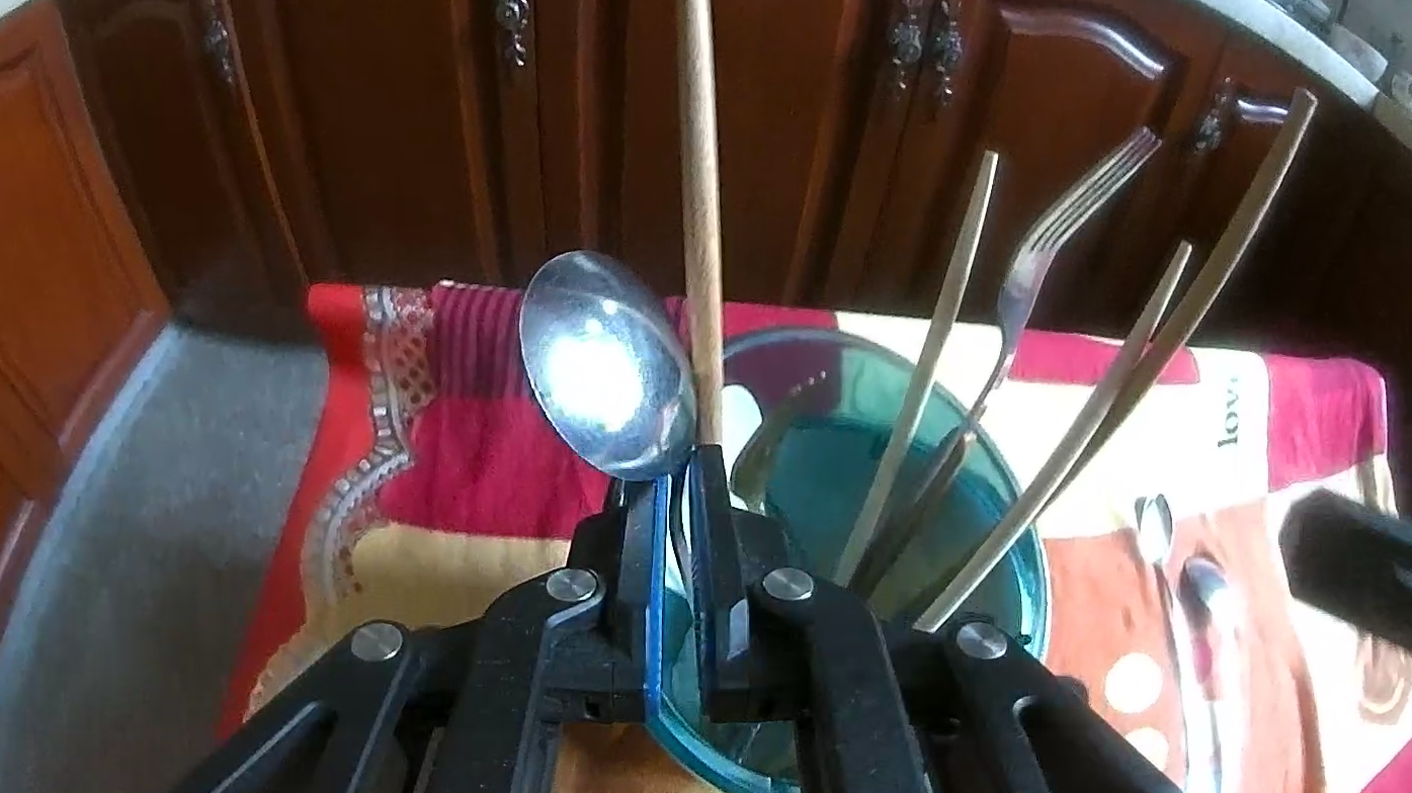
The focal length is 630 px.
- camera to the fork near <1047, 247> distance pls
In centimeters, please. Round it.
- 13cm.
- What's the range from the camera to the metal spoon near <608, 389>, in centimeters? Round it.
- 11cm.
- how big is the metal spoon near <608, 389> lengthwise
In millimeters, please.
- 44mm.
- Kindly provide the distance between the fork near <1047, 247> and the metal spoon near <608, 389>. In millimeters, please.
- 106mm.
